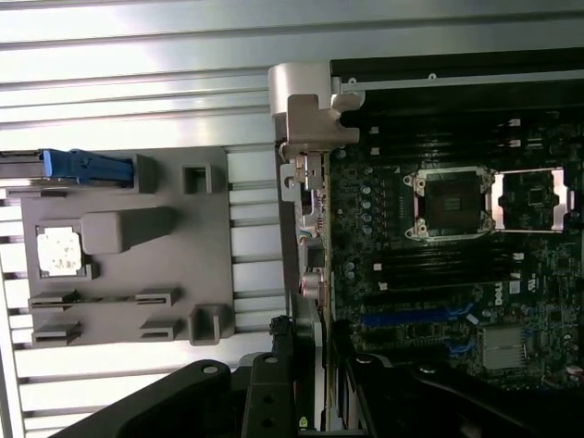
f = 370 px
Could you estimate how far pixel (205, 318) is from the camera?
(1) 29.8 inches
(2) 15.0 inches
2
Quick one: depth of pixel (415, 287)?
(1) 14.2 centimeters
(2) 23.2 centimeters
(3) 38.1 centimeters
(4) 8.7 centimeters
3
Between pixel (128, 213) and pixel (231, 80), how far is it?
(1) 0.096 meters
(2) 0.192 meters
2
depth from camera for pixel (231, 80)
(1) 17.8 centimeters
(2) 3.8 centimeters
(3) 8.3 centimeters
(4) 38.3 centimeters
4
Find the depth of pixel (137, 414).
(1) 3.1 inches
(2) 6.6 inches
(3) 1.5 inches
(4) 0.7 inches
1
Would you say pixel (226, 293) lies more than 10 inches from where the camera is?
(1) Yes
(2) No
1
